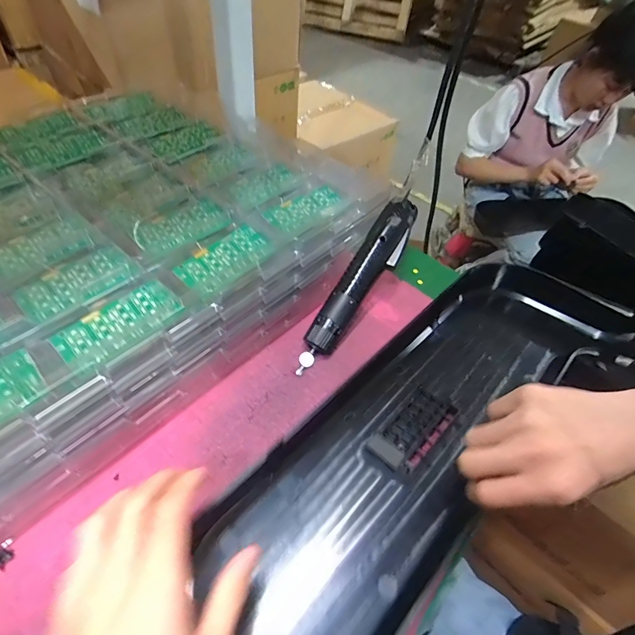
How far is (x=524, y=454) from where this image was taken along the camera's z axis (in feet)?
0.86

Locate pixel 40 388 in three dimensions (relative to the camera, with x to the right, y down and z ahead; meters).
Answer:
(-0.200, 0.051, 0.282)

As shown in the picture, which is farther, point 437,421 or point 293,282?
point 293,282

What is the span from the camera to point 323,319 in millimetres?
407

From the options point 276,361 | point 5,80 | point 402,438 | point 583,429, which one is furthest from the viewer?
point 5,80

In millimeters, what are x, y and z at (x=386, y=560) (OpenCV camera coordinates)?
(49, 175, 282)

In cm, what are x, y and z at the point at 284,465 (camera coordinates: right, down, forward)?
(-2.8, 12.5, 33.0)

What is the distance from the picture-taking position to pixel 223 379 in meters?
0.39

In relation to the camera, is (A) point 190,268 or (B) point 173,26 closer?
(A) point 190,268

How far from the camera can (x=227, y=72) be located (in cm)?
56.2

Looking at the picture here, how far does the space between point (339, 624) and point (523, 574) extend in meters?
0.78

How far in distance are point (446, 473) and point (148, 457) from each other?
25.2cm

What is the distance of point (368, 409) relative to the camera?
1.203ft

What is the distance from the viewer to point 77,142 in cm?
49.0

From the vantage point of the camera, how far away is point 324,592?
26.6 cm

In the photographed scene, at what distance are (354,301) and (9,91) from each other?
1236mm

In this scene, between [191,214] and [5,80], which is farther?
[5,80]

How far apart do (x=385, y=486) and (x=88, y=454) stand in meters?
0.25

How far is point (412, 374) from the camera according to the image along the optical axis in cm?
39.3

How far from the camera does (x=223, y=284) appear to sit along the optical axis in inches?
14.45

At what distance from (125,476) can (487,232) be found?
1243 mm

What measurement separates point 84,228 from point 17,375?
17.8 centimetres

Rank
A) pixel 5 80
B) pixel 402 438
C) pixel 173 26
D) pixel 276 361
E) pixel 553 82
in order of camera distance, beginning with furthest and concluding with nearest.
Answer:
pixel 553 82
pixel 5 80
pixel 173 26
pixel 276 361
pixel 402 438
